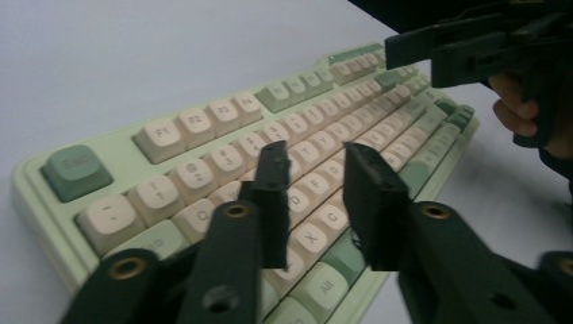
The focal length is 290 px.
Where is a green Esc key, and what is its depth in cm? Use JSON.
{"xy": [75, 172], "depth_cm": 11.2}
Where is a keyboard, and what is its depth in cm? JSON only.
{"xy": [120, 192], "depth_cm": 12.3}
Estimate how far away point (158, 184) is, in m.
0.12
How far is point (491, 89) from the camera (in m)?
0.49
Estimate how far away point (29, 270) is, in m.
0.12
